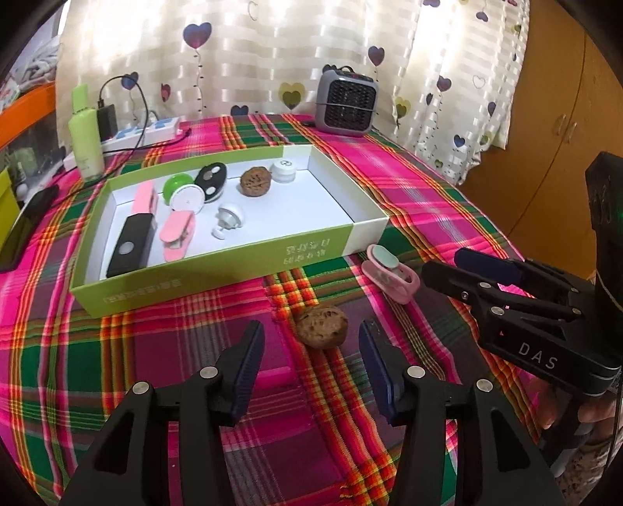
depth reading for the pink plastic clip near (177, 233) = 15.1cm
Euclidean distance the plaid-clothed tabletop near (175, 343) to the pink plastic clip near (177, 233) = 7.6cm
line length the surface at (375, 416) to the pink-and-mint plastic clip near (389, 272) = 9.8cm
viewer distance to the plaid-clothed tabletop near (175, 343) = 12.5cm
